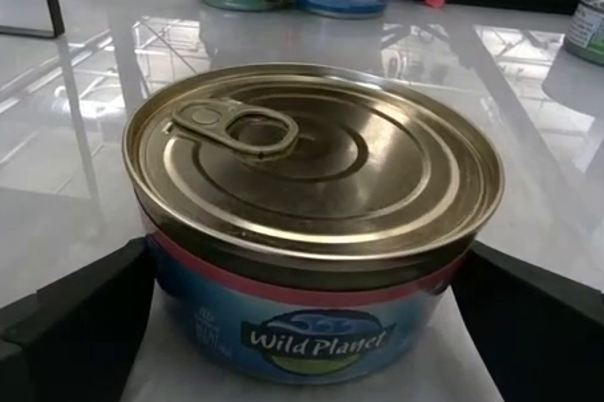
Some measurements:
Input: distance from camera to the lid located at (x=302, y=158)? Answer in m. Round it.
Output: About 0.10 m.
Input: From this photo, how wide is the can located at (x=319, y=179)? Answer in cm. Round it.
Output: About 8 cm.
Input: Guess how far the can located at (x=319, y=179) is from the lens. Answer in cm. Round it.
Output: About 9 cm.
